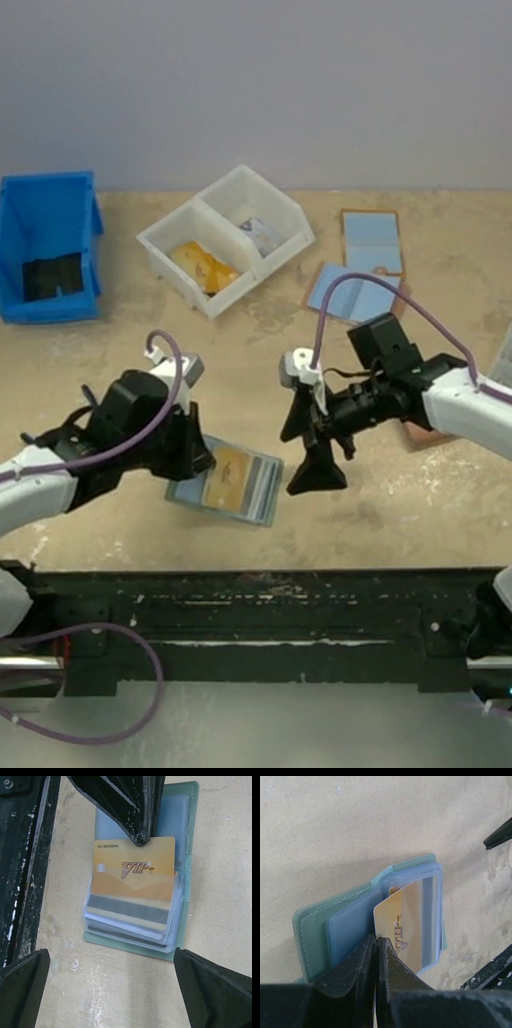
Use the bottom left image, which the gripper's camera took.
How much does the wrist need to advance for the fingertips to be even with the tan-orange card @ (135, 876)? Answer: 0.087 meters.
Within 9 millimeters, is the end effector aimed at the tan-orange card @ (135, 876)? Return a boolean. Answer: False
